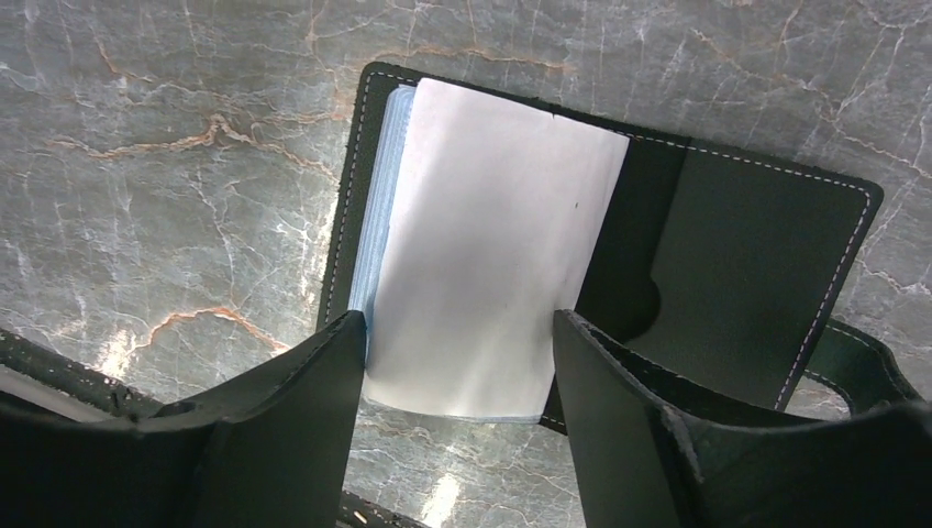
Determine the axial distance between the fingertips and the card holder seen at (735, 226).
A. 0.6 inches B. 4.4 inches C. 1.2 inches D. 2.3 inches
A

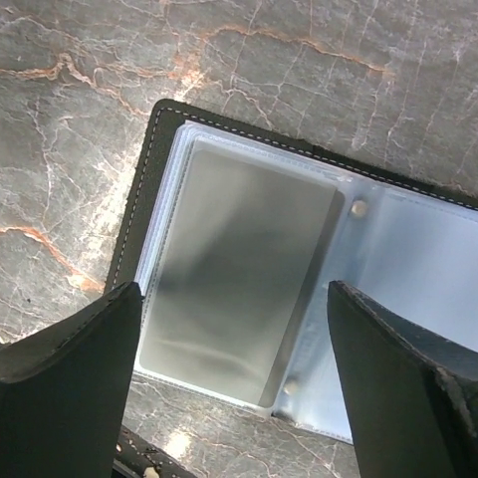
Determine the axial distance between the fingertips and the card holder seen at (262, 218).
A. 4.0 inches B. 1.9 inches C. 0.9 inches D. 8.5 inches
C

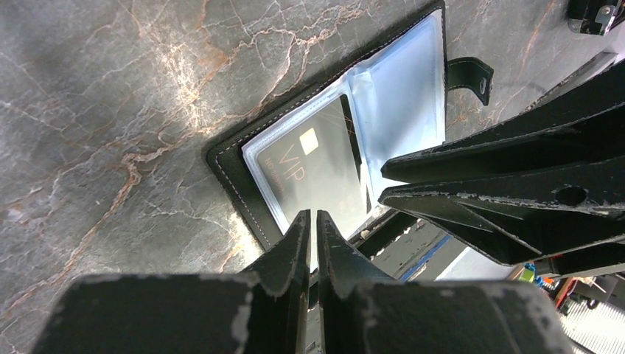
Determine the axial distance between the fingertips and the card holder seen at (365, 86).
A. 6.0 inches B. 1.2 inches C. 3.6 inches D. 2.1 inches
D

